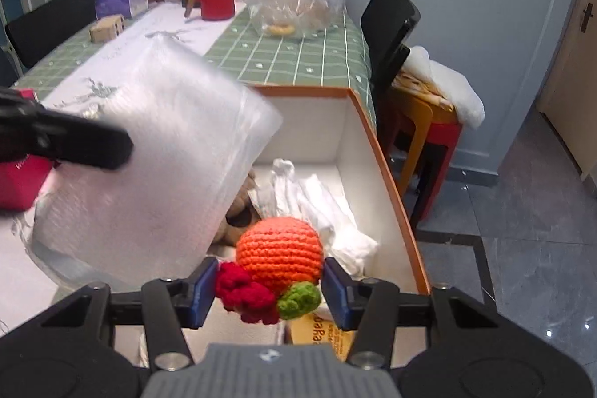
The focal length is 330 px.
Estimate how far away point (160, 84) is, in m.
0.149
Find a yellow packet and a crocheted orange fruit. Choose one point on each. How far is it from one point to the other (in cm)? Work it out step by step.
Yellow packet: pixel (309, 329), depth ≈ 24.6 cm
Crocheted orange fruit: pixel (282, 251), depth ≈ 13.6 cm
Offset in the image plane ≈ 9.0 cm
Depth offset = 24.6 - 13.6 = 11.0 cm
Total distance = sqrt(offset in the image plane^2 + depth offset^2) = sqrt(9.0^2 + 11.0^2) = 14.2 cm
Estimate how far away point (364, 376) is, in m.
0.050
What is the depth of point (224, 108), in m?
0.169
